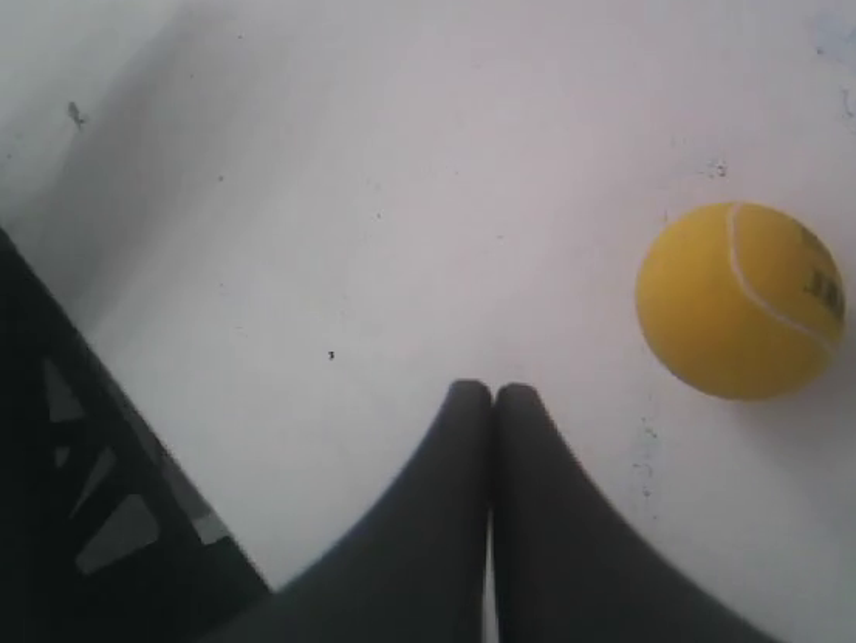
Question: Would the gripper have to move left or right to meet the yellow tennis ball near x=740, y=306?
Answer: right

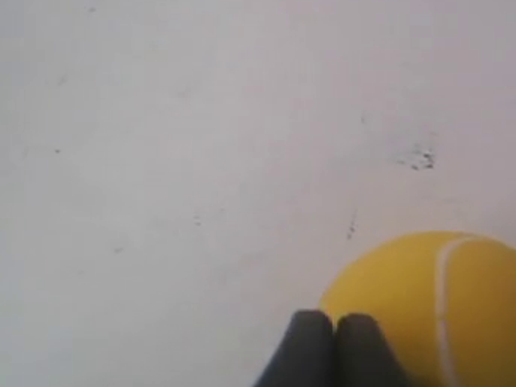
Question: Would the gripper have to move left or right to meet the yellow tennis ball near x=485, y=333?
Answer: right

